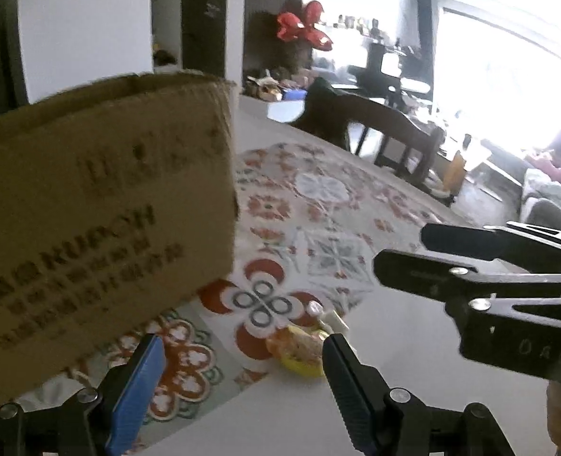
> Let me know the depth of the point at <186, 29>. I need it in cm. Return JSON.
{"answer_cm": 266.8}
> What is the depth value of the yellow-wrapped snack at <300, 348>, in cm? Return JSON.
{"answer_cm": 17.1}
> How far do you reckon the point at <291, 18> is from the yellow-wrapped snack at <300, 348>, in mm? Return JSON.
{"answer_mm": 2794}
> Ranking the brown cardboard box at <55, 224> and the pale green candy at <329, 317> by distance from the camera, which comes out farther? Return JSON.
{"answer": "pale green candy"}
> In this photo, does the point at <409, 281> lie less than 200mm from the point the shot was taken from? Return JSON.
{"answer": true}
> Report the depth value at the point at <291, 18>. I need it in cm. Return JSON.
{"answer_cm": 214.9}
